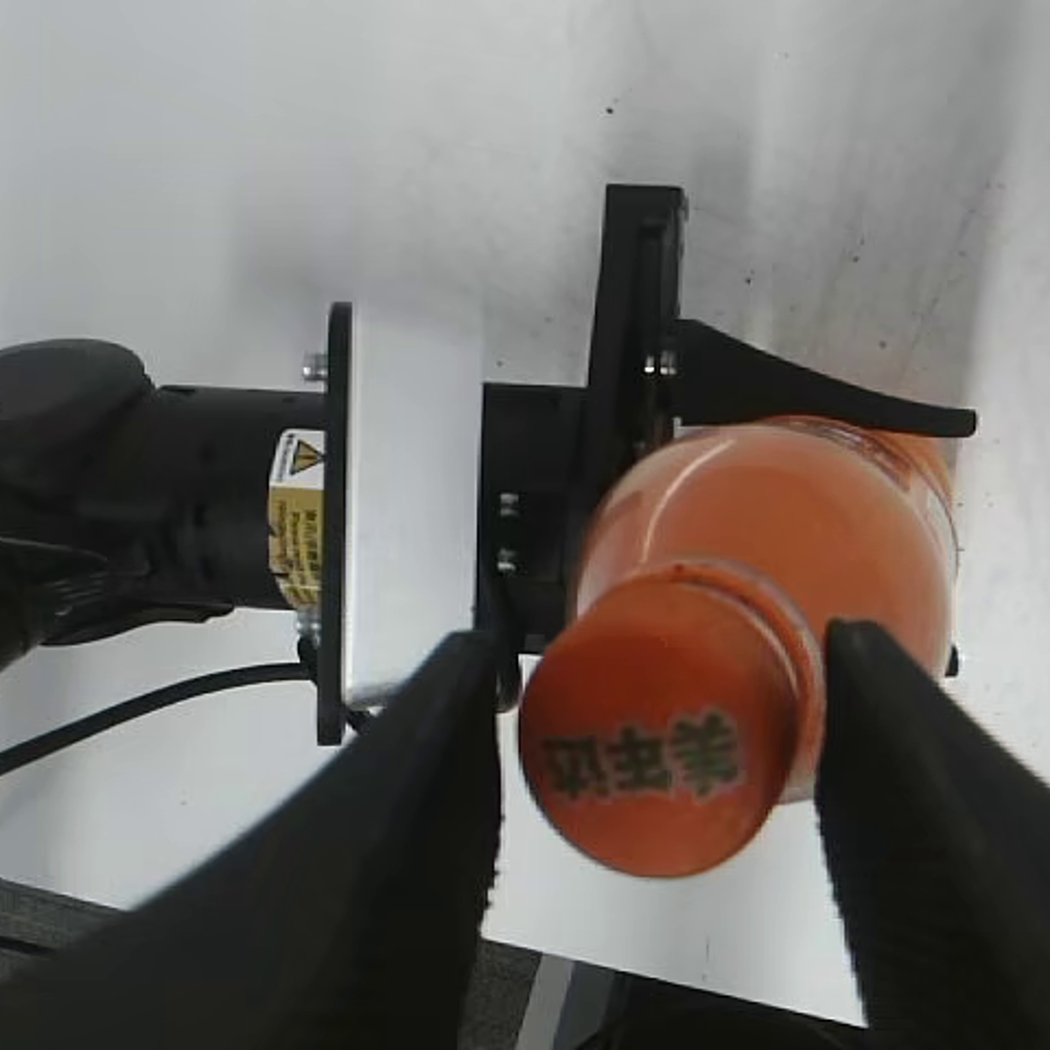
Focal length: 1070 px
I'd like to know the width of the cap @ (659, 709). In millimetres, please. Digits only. 30
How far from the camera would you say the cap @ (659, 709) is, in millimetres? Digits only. 106
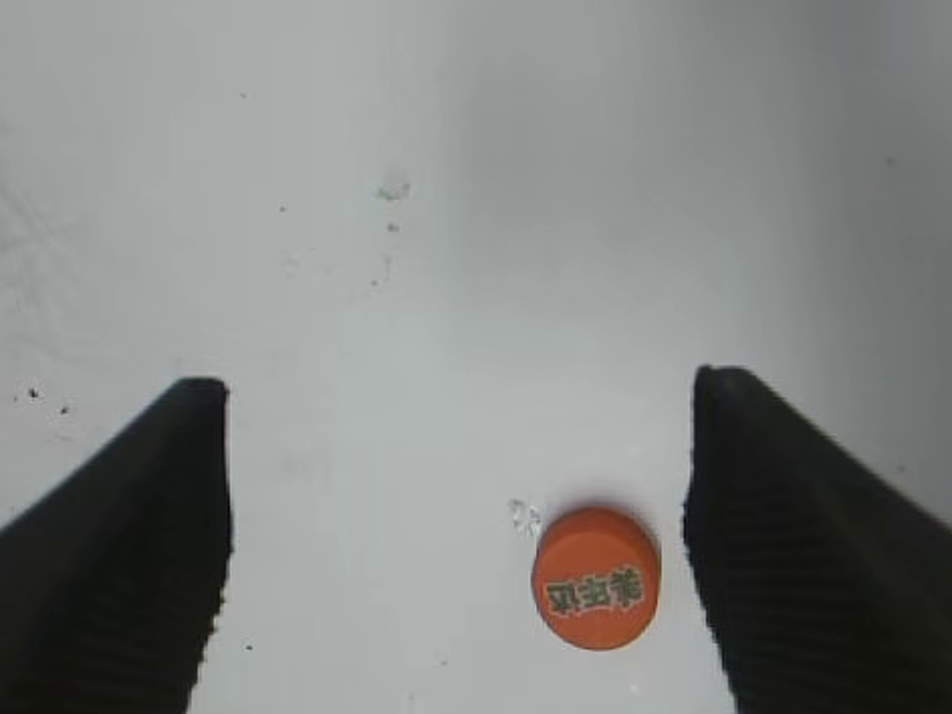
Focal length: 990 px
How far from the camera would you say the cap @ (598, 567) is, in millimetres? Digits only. 224
